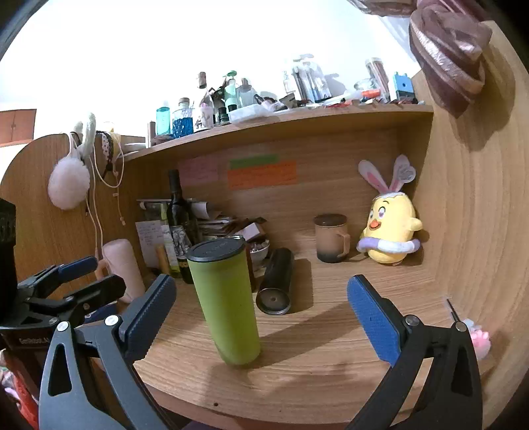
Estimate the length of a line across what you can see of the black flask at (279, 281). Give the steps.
True span ~ 5.6 cm
Opposite edges: (261, 280), (291, 282)
Apparent span = sqrt((291 - 261)**2 + (282 - 280)**2) = 30 px
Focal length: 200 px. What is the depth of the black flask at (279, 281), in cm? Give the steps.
Distance from the camera = focal length * true span / apparent span = 200 * 5.6 / 30 = 37.3 cm
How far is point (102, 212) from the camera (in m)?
0.41
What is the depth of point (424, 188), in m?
0.36
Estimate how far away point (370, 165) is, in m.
0.48
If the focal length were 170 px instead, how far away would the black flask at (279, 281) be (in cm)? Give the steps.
Distance from the camera = focal length * true span / apparent span = 170 * 5.6 / 30 = 31.7 cm
